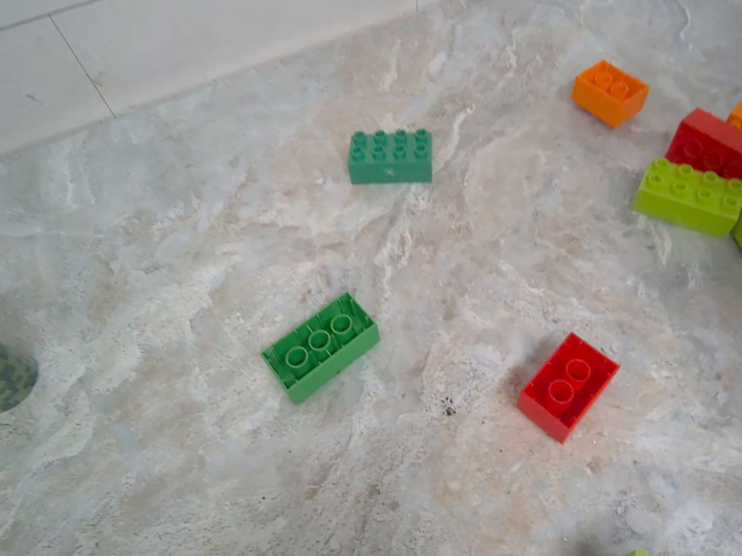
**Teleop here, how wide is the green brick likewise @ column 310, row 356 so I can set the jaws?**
~4 cm

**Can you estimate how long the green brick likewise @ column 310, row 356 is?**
~6 cm

